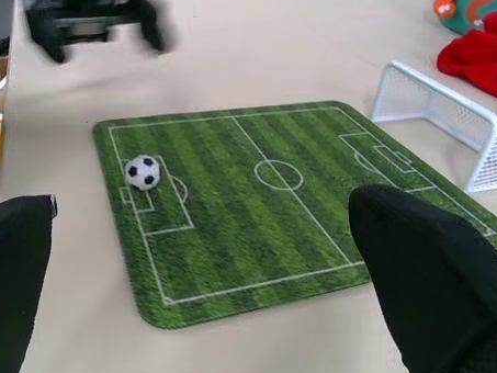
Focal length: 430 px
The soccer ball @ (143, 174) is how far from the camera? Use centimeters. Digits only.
25.8

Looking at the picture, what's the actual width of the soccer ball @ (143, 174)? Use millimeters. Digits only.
21

